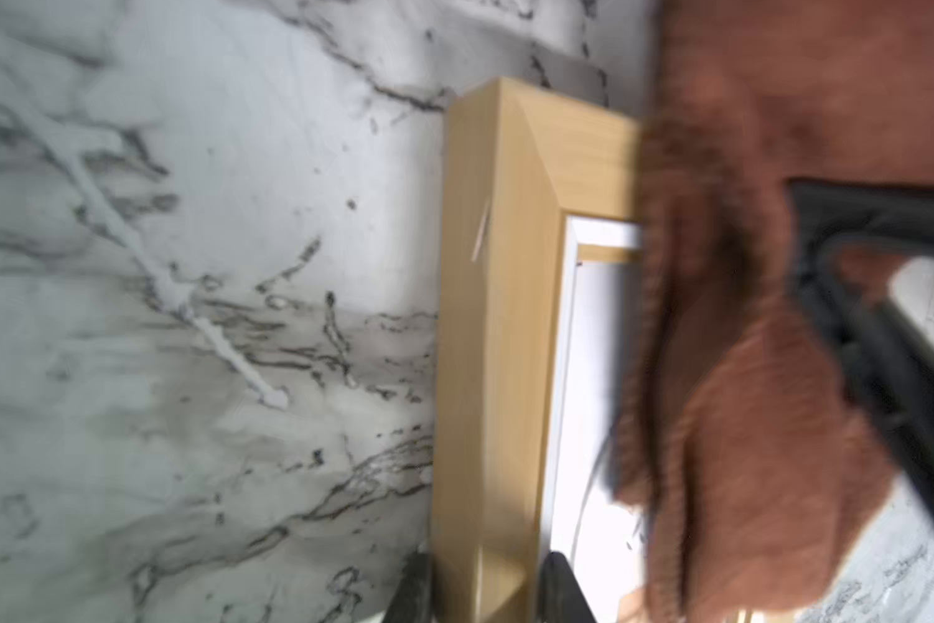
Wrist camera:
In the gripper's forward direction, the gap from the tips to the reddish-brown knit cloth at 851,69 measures 3 cm.
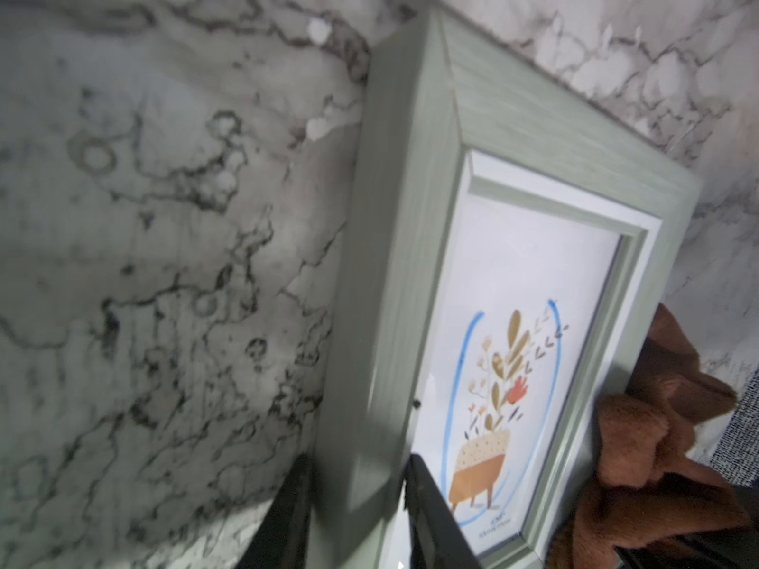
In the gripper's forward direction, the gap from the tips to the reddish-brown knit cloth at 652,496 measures 4 cm.
